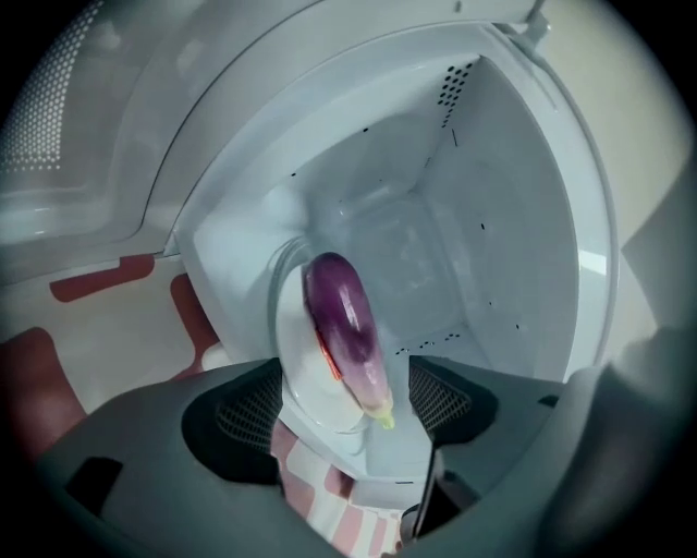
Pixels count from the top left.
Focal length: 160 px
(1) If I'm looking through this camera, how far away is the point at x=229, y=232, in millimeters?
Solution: 104 mm
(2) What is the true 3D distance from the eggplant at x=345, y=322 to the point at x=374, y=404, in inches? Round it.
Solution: 4 in
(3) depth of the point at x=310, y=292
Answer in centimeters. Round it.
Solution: 11 cm
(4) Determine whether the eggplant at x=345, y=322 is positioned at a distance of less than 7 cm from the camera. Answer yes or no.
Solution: no
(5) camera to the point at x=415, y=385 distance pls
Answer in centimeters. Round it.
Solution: 7 cm
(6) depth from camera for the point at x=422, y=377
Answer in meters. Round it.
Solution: 0.07 m
